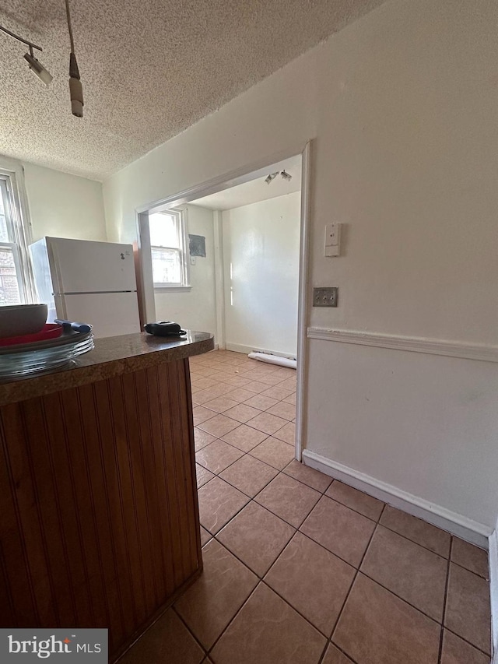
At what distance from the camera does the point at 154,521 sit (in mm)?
897

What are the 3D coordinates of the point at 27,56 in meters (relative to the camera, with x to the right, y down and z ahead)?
(-1.04, -1.29, 1.22)

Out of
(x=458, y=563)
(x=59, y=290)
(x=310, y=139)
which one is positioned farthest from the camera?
(x=59, y=290)

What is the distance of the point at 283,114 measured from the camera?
152cm

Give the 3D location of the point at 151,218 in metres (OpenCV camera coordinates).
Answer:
(-1.40, -1.63, 3.74)

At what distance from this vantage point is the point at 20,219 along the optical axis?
8.91 ft

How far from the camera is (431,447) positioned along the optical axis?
1278 mm

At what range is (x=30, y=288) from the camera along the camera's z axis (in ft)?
9.37

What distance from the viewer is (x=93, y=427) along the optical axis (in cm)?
71

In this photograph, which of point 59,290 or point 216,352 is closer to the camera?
point 59,290

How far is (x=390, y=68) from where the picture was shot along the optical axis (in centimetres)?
117

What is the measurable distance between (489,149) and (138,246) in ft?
9.51

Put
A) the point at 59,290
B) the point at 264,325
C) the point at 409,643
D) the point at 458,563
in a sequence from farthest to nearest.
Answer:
the point at 264,325, the point at 59,290, the point at 458,563, the point at 409,643

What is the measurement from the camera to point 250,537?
1236mm

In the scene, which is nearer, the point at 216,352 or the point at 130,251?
the point at 130,251

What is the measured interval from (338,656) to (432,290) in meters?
1.40

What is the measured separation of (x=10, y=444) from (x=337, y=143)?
1.75 meters

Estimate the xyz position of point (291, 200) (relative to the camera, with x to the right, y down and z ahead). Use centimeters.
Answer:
(58, -181, 358)

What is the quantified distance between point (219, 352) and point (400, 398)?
3.58 meters

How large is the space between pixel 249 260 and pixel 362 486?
3.48m

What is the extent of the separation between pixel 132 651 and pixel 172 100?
9.27ft

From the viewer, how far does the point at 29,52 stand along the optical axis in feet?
4.59

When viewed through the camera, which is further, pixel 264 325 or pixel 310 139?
pixel 264 325
